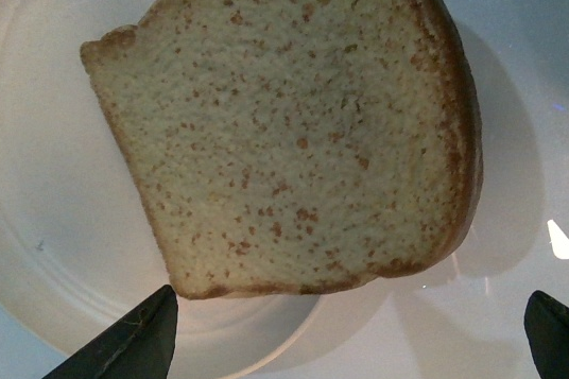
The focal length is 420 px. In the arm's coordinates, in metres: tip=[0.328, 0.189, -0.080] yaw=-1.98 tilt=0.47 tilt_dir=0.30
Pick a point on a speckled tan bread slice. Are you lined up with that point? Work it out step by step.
Speckled tan bread slice: at (295, 130)
Spot straight below the gripper: (370, 269)
Offset right in the image ≈ -0.025 m
Offset up in the image ≈ 0.040 m
Image right, in the arm's axes = (cos(yaw), sin(yaw)) = (cos(-1.98), sin(-1.98)) = (-0.398, -0.917)
Image up, in the arm's axes = (-sin(yaw), cos(yaw)) = (0.917, -0.398)
Move = offset right × image right + offset up × image up = -0.025 × (-0.398, -0.917) + 0.040 × (0.917, -0.398) = (0.047, 0.007) m
Target = tip + move = (0.328, 0.189) + (0.047, 0.007) = (0.375, 0.196) m
Distance to move = √(0.047² + 0.007²) = 0.048 m
Lined up (within 0.02 m)? 0.048 ≥ 0.02, so no
